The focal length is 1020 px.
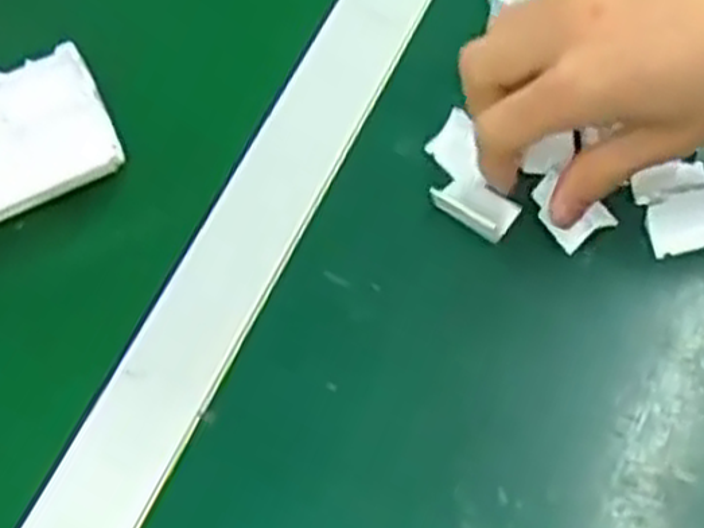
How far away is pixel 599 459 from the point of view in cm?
38.1

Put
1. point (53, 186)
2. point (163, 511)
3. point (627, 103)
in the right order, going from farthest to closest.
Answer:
point (53, 186)
point (163, 511)
point (627, 103)

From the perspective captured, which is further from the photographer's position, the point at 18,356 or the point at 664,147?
the point at 18,356

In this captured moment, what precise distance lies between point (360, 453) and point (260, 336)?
62 mm

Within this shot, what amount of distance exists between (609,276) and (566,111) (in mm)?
83

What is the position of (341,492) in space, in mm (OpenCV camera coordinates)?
(-3, 87, 393)

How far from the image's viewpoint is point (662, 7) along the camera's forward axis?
13.54 inches

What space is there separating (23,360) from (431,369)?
390 millimetres

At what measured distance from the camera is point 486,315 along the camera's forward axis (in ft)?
1.357

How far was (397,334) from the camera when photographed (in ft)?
1.360

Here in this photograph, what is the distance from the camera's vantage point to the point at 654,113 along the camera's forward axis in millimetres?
355

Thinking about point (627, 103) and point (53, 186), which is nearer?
point (627, 103)

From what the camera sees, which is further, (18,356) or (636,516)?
(18,356)

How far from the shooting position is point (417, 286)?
1.379ft

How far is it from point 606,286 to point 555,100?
0.090m

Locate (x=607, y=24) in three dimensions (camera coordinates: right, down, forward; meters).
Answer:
(0.093, -0.086, 0.358)

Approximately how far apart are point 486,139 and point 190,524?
0.183m

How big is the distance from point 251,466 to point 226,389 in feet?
0.104

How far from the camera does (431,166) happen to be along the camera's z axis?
44.4 centimetres

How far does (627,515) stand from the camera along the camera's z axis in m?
0.372

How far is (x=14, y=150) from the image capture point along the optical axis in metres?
0.456

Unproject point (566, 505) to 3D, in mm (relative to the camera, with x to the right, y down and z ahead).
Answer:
(81, 91, 377)

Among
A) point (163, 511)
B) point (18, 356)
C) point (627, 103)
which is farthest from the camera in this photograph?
point (18, 356)
